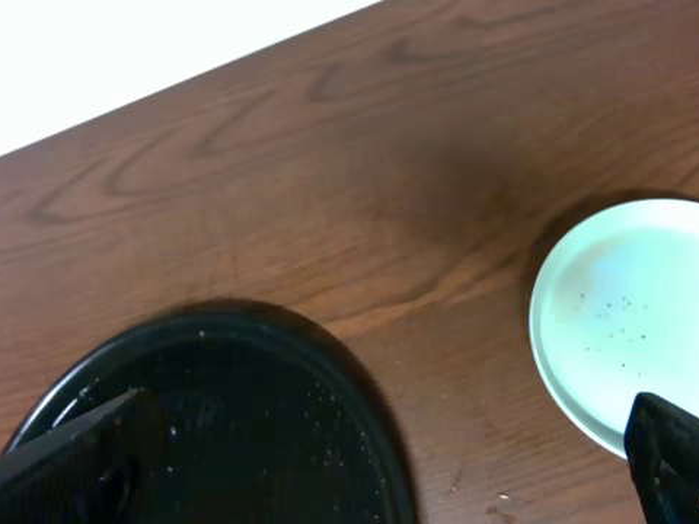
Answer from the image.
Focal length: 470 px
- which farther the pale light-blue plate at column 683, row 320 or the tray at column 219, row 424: The tray.
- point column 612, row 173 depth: 14.9 inches.
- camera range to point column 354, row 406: 14.2 inches.
